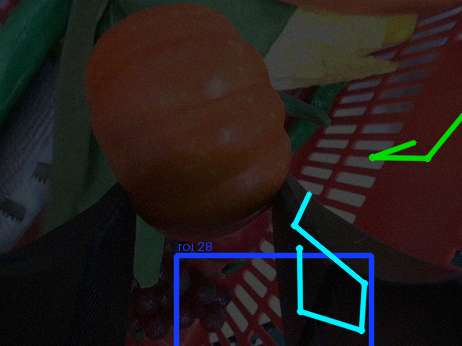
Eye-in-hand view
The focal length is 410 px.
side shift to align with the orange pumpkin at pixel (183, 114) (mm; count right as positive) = -7
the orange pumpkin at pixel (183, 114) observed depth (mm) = 107
